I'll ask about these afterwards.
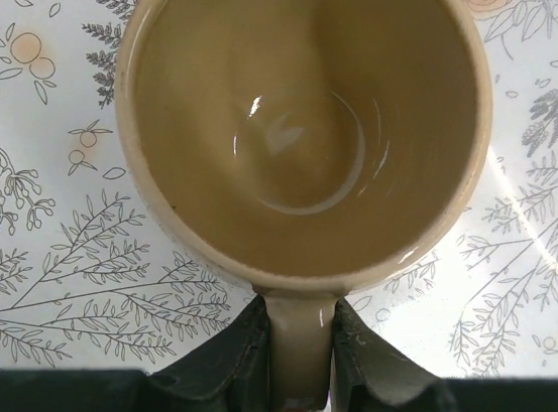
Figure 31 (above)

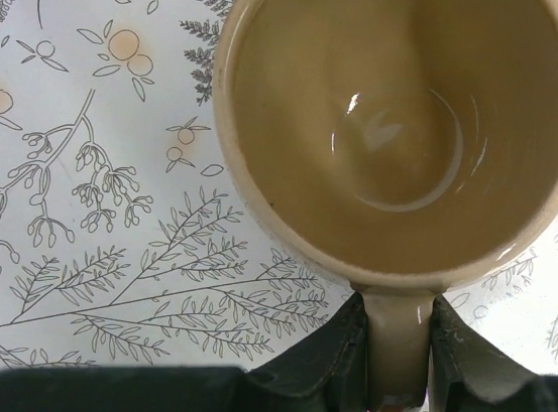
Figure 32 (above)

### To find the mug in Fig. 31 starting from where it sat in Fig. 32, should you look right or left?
Left.

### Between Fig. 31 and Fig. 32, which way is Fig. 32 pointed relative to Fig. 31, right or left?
Left.

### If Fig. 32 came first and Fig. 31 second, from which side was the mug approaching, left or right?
Right.

